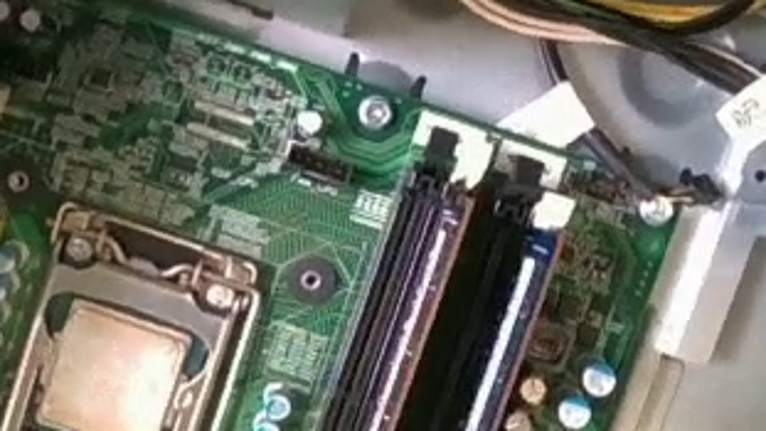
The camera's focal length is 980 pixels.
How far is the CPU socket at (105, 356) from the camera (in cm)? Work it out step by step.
Actual size ≈ 4.9 cm
Edge pixels: (32, 335), (225, 393)
Size in the image = sqrt((225 - 32)^2 + (393 - 335)^2) = 202 px
Distance = focal length * actual size / size in the image = 980 * 4.9 / 202 = 23.8 cm
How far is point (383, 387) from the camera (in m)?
0.24
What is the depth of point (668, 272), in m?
0.25
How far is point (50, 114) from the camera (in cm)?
23.6
